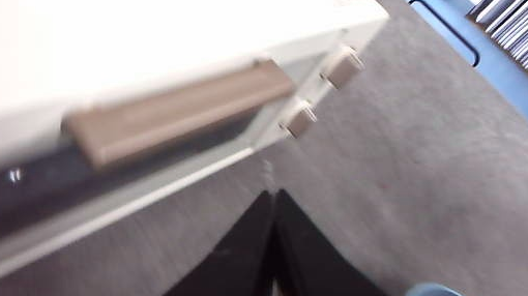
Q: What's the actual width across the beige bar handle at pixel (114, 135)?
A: Around 2.6 cm
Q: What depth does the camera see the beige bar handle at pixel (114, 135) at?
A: Around 20.7 cm
